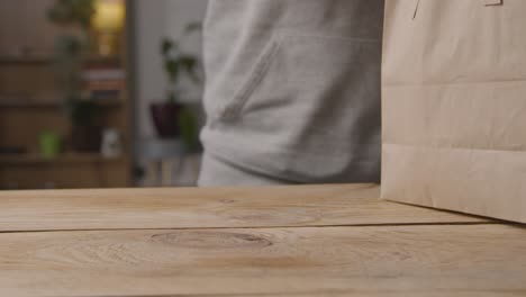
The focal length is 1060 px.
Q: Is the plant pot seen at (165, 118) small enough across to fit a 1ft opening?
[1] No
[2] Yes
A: 2
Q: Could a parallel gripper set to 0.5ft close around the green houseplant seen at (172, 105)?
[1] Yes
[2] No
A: 2
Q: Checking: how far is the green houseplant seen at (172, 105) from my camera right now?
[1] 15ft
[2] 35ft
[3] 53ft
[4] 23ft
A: 1
